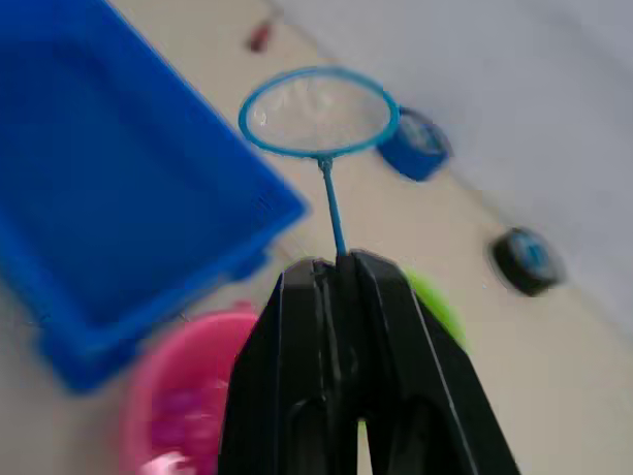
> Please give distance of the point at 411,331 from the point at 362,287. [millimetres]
about 15 mm
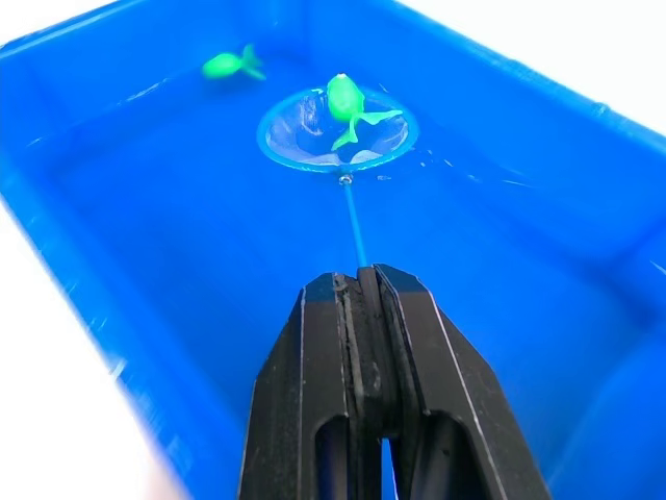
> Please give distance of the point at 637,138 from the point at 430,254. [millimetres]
about 89 mm
